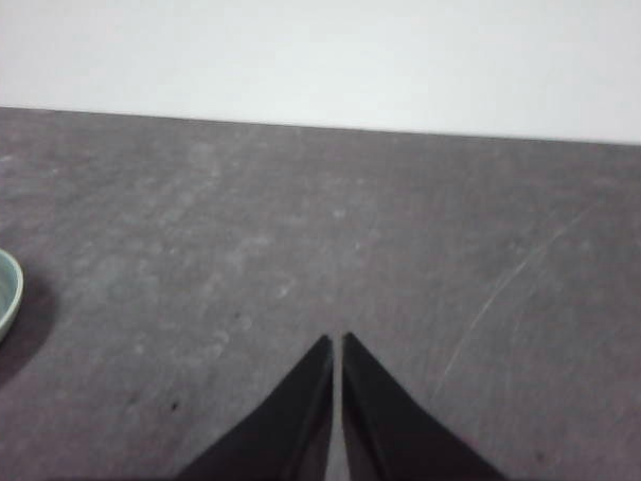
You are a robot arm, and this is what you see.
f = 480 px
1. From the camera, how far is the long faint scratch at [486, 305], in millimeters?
Approximately 361 millimeters.
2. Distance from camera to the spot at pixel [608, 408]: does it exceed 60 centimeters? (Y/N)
N.
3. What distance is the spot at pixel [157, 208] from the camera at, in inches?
Approximately 19.2 inches.
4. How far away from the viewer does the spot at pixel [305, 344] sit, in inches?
Approximately 12.6 inches.
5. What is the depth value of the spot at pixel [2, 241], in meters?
Approximately 0.426 meters.
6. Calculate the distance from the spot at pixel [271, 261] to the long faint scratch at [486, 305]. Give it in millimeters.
Approximately 178 millimeters.
